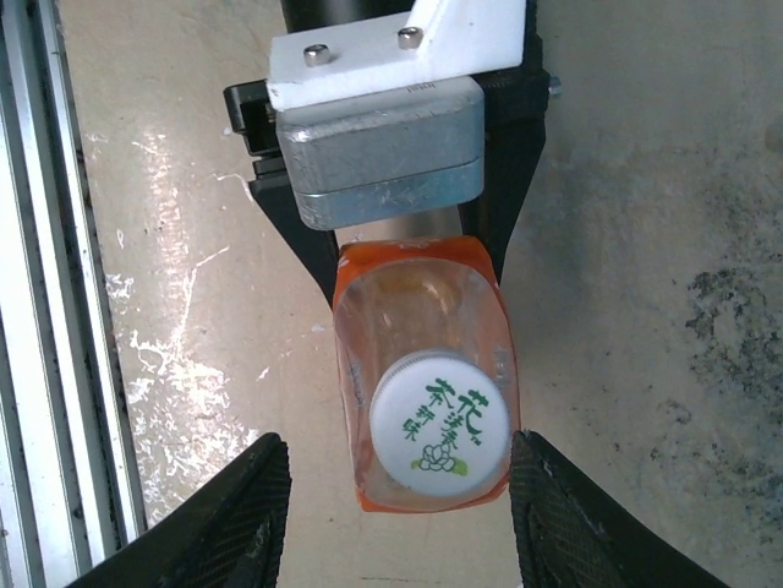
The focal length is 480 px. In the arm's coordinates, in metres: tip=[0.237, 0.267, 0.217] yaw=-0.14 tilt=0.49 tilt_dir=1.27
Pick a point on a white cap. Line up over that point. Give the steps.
White cap: pixel (438, 423)
Spot straight below the gripper: (373, 344)
Offset right in the picture ≈ 0.007 m
Offset up in the picture ≈ 0.007 m, ignoring height (the point only appears below the landing spot because of the viewpoint)
Picture right, in the arm's axes = (cos(yaw), sin(yaw)) = (cos(-0.14), sin(-0.14)) = (0.990, -0.140)
Picture up, in the arm's axes = (-sin(yaw), cos(yaw)) = (0.140, 0.990)
Move = offset right × picture right + offset up × picture up = 0.007 × (0.990, -0.140) + 0.007 × (0.140, 0.990) = (0.008, 0.006) m
Goal = tip + move = (0.237, 0.267) + (0.008, 0.006) = (0.245, 0.273) m
Distance to move = √(0.008² + 0.006²) = 0.010 m
Lined up already (within 0.02 m)? 0.010 < 0.02, so yes
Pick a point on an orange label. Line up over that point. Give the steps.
Orange label: pixel (422, 252)
Spot straight below the gripper: (373, 344)
Offset right in the picture ≈ 0.012 m
Offset up in the picture ≈ 0.044 m
Picture right, in the arm's axes = (cos(yaw), sin(yaw)) = (cos(-0.14), sin(-0.14)) = (0.990, -0.140)
Picture up, in the arm's axes = (-sin(yaw), cos(yaw)) = (0.140, 0.990)
Move = offset right × picture right + offset up × picture up = 0.012 × (0.990, -0.140) + 0.044 × (0.140, 0.990) = (0.018, 0.042) m
Goal = tip + move = (0.237, 0.267) + (0.018, 0.042) = (0.255, 0.309) m
Distance to move = √(0.018² + 0.042²) = 0.046 m
Lined up already (within 0.02 m)? 0.046 ≥ 0.02, so no
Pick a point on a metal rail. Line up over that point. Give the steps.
Metal rail: pixel (38, 244)
Spot straight below the gripper: (373, 344)
Offset right in the picture ≈ -0.212 m
Offset up in the picture ≈ 0.066 m
Picture right, in the arm's axes = (cos(yaw), sin(yaw)) = (cos(-0.14), sin(-0.14)) = (0.990, -0.140)
Picture up, in the arm's axes = (-sin(yaw), cos(yaw)) = (0.140, 0.990)
Move = offset right × picture right + offset up × picture up = -0.212 × (0.990, -0.140) + 0.066 × (0.140, 0.990) = (-0.201, 0.095) m
Goal = tip + move = (0.237, 0.267) + (-0.201, 0.095) = (0.036, 0.362) m
Distance to move = √((-0.201)² + 0.095²) = 0.222 m
Lined up already (within 0.02 m)? 0.222 ≥ 0.02, so no
